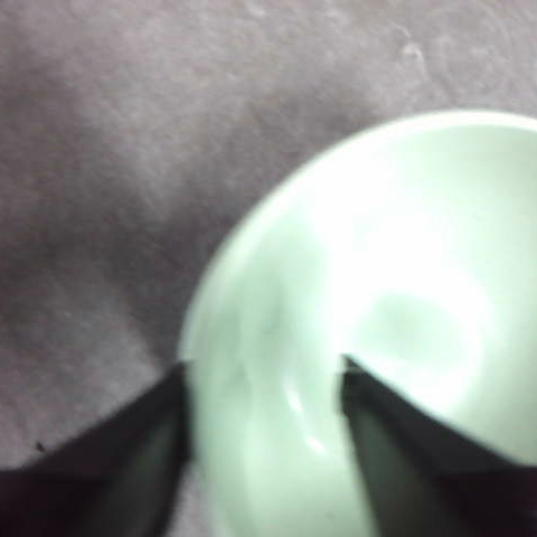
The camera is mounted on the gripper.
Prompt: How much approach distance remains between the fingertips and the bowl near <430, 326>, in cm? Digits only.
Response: 7.0

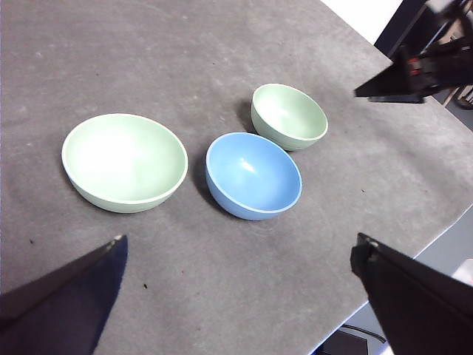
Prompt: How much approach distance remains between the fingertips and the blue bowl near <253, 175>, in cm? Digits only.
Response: 36.2

